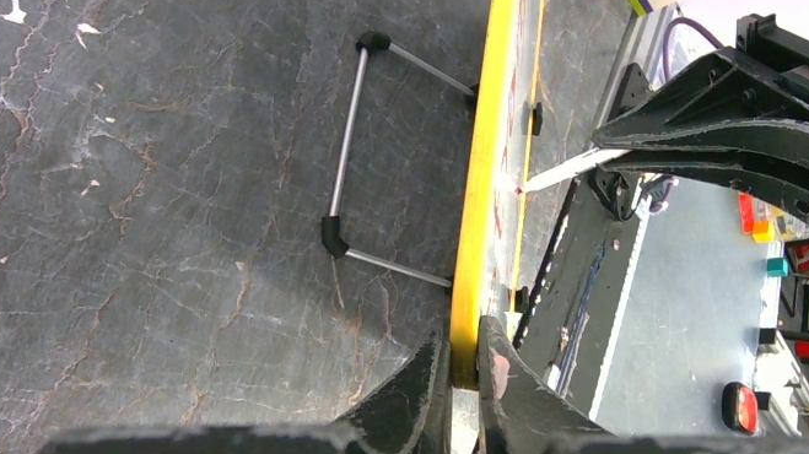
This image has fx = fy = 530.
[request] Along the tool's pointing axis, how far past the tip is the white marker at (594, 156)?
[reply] Roughly 15.7cm ahead of the tips.
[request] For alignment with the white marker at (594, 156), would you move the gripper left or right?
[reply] From what I can see, right.
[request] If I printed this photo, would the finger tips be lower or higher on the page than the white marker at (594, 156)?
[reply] In the photo, the finger tips appear lower than the white marker at (594, 156).
